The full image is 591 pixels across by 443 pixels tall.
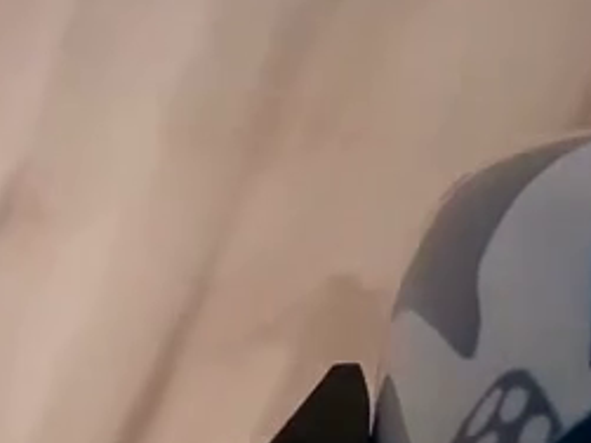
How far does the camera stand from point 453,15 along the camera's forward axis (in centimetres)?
31.0

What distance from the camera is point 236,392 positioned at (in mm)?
339

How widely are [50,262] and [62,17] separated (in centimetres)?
9.9

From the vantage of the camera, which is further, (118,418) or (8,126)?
(118,418)

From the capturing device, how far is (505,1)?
0.310 metres

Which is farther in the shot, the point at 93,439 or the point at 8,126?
the point at 93,439

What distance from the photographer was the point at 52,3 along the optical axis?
11.85 inches

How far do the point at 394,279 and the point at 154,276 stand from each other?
10.3cm

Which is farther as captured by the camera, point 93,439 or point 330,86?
point 93,439

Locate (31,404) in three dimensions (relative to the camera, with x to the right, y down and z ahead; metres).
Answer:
(-0.115, 0.080, 0.334)

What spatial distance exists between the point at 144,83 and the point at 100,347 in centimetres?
11.4

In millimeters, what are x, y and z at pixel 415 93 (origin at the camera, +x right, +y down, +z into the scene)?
(49, -52, 315)

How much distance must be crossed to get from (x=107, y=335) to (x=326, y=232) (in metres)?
0.104

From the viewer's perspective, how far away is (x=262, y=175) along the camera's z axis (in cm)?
31.9

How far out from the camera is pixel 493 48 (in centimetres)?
31.3

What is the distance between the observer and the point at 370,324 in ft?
1.101

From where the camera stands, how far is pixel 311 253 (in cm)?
32.7

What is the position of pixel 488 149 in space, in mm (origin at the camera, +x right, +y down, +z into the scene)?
(82, -30, 322)

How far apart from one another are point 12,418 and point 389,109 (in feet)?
0.691

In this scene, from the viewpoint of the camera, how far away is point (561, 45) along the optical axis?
314 mm

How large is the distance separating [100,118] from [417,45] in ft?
0.430
